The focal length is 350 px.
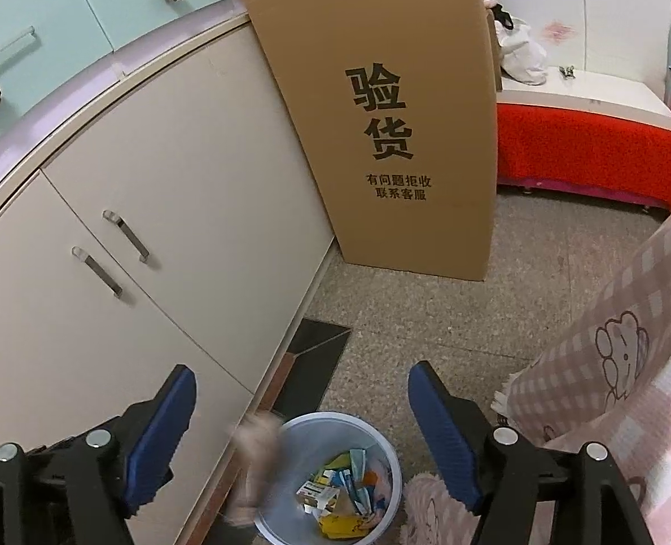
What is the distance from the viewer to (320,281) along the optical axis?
1.064 m

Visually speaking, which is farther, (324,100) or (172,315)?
(324,100)

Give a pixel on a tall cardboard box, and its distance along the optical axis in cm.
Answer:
(402, 115), 64.6 cm

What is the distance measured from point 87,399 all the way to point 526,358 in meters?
0.915

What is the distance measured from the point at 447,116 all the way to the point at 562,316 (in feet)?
1.960

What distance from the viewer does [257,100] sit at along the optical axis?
658 mm

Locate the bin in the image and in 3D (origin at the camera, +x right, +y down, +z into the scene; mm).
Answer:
[278, 527], at (-85, 430, 465)

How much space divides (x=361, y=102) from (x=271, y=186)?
0.271m

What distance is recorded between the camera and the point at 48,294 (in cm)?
33.7

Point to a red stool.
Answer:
[594,155]

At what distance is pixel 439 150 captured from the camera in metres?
0.680

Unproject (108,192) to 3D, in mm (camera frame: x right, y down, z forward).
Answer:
(-316, -115, 406)

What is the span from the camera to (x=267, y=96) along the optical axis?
686 millimetres

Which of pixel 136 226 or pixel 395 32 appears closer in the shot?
pixel 136 226

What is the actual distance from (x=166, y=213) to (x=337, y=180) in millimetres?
455

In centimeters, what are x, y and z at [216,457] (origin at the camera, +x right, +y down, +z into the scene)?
(-26.4, 42.8, 68.6)

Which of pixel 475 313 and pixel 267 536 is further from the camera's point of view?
pixel 475 313

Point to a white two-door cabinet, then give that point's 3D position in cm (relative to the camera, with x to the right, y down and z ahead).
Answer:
(143, 245), at (-28.2, -4.1, 45.7)

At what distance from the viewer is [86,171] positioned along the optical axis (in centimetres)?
36.6

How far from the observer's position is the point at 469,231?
822 mm

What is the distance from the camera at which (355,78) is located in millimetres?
608

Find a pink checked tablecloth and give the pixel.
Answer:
[667,324]
